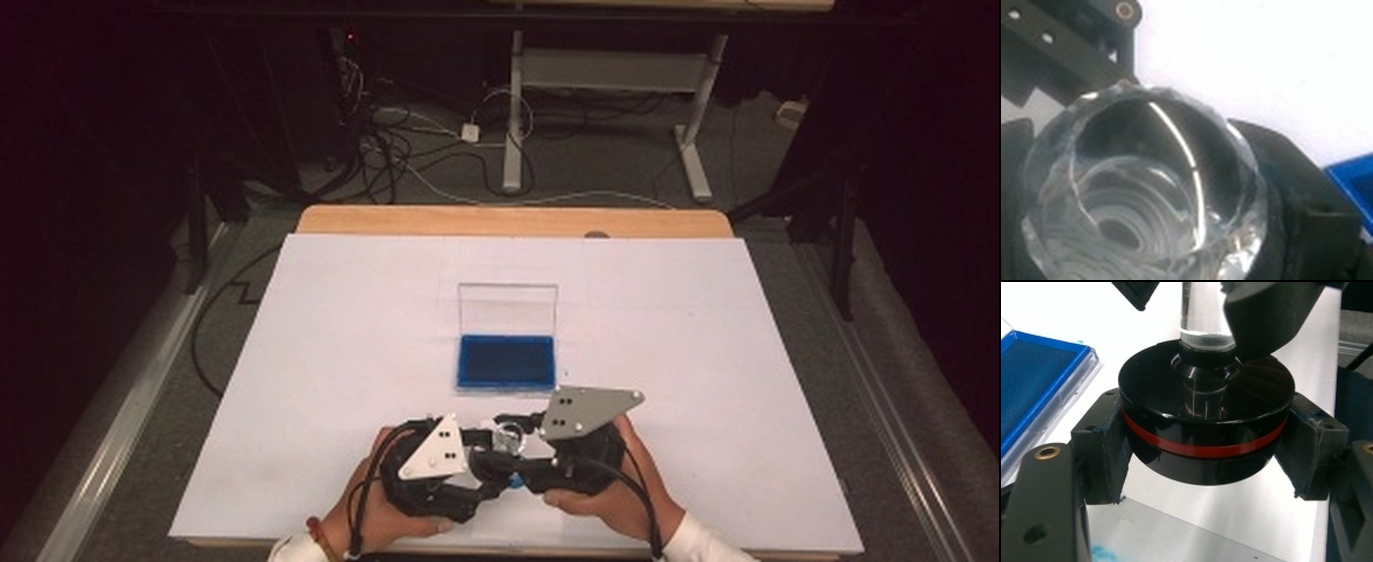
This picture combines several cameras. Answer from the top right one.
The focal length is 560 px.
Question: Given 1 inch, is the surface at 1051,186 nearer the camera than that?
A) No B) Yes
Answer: A)

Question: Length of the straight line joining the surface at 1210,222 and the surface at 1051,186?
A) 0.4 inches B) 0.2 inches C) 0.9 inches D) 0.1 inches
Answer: C)

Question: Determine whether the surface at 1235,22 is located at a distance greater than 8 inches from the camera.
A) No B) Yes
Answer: B)

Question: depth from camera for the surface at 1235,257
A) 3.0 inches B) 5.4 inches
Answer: A)

